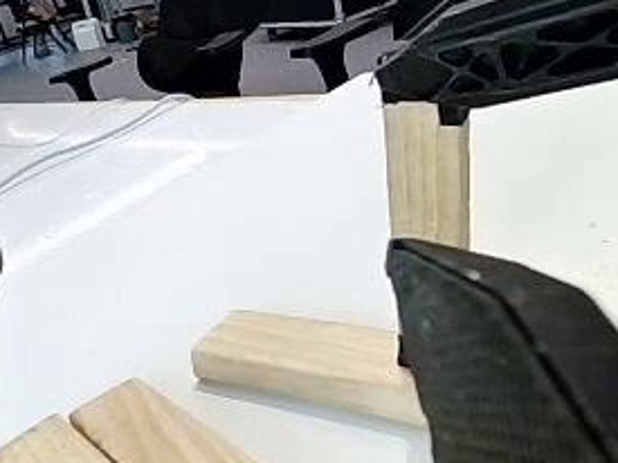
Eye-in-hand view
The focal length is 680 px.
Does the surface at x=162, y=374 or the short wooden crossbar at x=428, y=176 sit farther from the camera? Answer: the surface at x=162, y=374
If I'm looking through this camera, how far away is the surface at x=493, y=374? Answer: approximately 7.5 centimetres
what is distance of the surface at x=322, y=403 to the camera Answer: approximately 29.3 centimetres
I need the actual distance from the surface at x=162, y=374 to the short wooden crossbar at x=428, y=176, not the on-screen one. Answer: approximately 18.9 centimetres
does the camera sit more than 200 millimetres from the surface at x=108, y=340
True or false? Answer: true
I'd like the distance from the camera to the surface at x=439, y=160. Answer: approximately 20.1 centimetres
